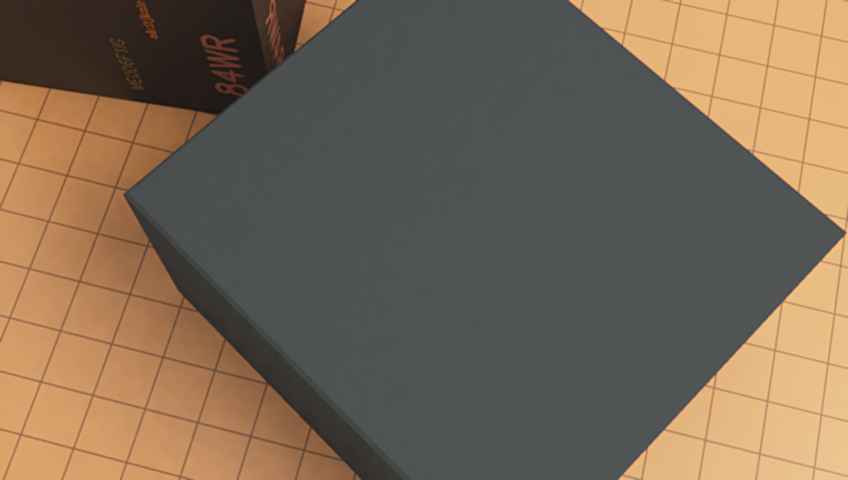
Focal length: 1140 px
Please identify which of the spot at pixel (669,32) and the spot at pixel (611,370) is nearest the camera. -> The spot at pixel (611,370), I think.
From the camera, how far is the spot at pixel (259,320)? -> That's 0.199m.
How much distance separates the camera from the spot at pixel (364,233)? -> Maybe 0.205m.
